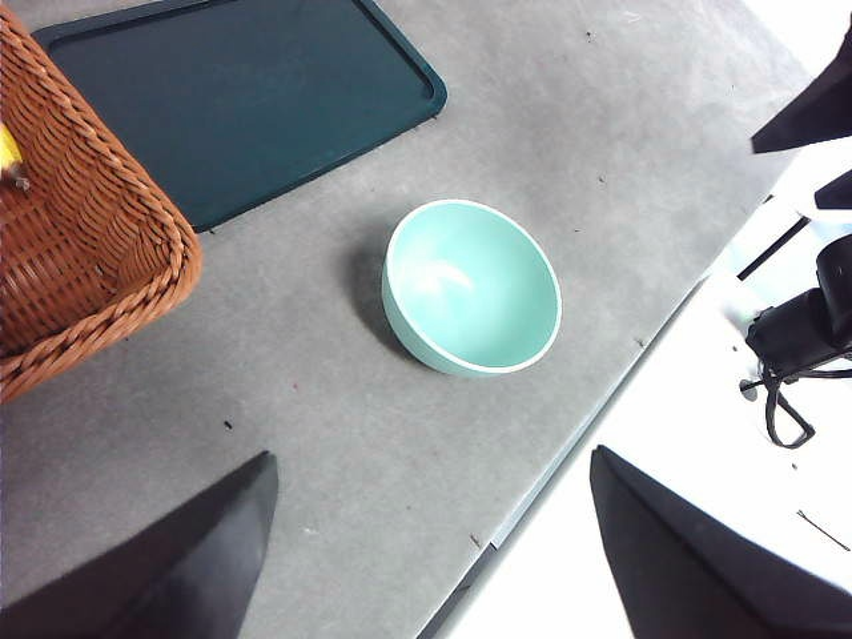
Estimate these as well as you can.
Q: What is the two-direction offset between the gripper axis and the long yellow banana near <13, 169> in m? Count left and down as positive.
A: 0.209, -0.036
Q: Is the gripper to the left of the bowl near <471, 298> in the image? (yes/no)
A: Yes.
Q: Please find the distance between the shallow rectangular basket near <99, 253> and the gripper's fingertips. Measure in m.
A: 0.280
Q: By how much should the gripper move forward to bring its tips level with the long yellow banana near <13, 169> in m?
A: 0.201
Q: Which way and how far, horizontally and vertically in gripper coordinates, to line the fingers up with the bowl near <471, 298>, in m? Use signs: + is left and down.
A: -0.024, 0.066
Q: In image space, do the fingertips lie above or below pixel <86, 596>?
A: Above.
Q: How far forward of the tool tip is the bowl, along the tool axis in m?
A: 0.305
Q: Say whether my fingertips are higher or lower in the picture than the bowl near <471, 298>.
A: Lower.
